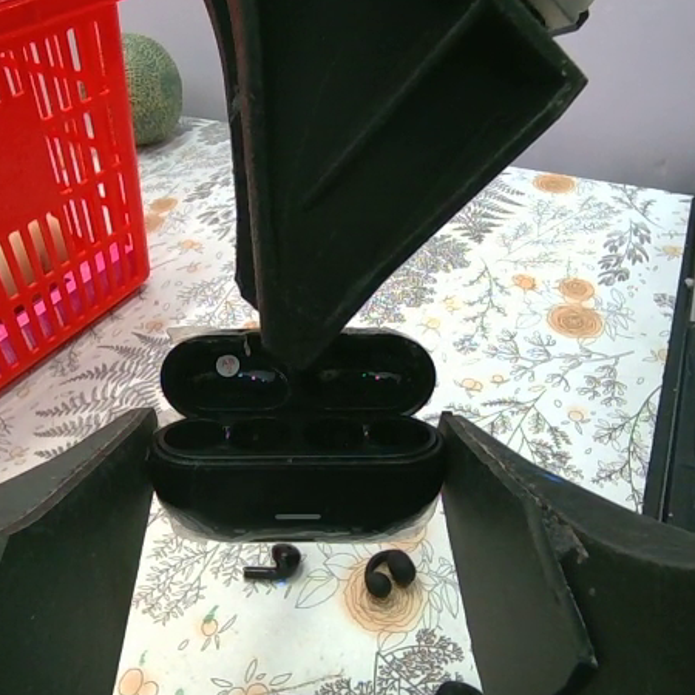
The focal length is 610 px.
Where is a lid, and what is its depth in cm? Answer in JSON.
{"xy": [372, 371], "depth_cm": 14.5}
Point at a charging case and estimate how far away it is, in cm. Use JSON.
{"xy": [280, 454], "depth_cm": 13.0}
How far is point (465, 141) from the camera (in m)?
0.118
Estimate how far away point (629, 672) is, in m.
0.064
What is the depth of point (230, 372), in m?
0.144
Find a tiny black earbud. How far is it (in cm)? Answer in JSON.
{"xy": [288, 556], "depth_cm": 31.4}
